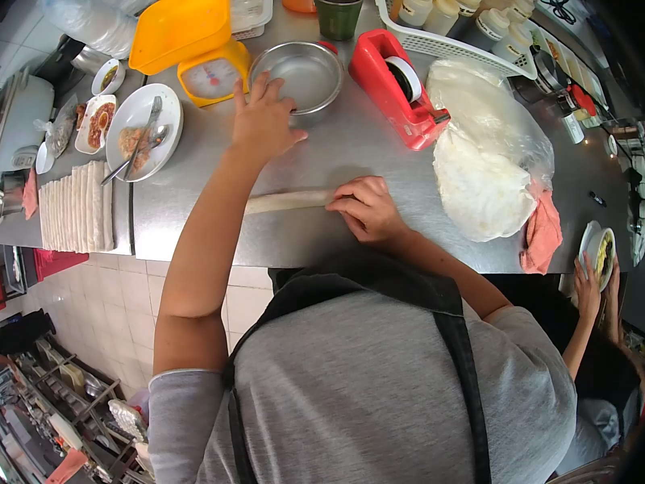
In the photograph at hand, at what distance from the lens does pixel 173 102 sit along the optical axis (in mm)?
363

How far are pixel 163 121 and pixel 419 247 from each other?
0.52m

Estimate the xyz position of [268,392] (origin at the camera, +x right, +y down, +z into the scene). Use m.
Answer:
(-0.041, 0.119, 0.167)

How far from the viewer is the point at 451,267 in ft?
1.13

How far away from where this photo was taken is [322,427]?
13.9 centimetres

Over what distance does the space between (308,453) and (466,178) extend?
45.9 centimetres

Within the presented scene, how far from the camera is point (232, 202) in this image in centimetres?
26.0

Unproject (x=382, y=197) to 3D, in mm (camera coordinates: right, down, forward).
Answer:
(86, -63, 344)

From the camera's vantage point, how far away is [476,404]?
121 millimetres

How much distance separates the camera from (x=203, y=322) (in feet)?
0.80

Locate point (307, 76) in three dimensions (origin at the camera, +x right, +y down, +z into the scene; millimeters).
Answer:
(-19, -286, 361)

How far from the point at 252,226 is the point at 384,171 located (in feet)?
0.81

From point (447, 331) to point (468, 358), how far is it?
3.0cm

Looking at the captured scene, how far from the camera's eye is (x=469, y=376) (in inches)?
5.49

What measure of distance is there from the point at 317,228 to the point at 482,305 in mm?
488

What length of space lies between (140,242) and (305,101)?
0.43 meters

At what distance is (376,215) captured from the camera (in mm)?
336

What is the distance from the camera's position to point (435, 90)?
0.34m
